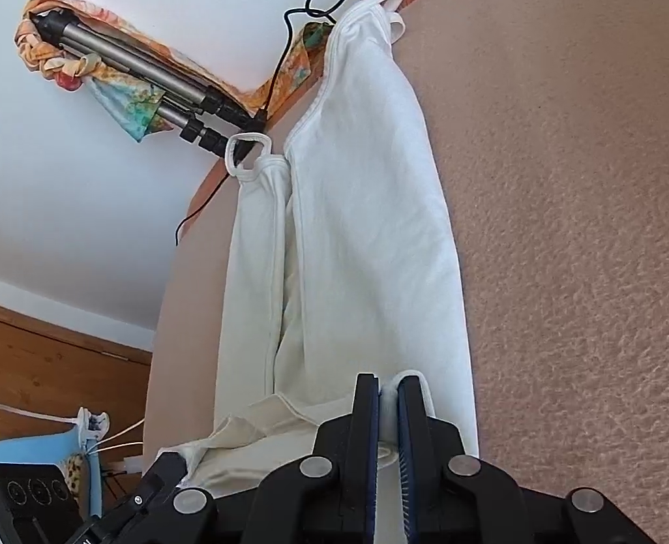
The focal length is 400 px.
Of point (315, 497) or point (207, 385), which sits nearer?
point (315, 497)

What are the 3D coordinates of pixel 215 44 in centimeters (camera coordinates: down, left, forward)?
(-25.2, 13.9, 38.5)

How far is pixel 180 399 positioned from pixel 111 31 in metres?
0.386

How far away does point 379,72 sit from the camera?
0.189 metres

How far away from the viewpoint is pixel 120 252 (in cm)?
92.5

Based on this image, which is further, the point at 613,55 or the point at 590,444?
the point at 613,55

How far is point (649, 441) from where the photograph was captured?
7.0cm

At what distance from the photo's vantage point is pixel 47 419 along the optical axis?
1131 mm

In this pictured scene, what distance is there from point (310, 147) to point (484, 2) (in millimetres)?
138

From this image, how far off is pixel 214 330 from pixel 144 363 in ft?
5.052

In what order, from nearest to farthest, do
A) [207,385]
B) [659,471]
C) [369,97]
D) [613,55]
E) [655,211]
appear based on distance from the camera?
[659,471]
[655,211]
[613,55]
[369,97]
[207,385]

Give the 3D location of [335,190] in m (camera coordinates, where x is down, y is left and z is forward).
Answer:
(-0.042, 0.000, 0.208)

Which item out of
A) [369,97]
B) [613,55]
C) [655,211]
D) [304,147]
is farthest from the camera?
[304,147]

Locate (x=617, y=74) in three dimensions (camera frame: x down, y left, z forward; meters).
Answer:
(-0.073, -0.098, 0.105)

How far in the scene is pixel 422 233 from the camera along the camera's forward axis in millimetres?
146

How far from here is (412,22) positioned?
0.762ft

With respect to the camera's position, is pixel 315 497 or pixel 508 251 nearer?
pixel 315 497

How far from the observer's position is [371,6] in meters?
0.214

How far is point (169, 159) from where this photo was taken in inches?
23.08

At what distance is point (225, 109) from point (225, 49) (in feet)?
0.242

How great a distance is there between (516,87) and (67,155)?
2.286 feet

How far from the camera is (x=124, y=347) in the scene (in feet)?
5.274
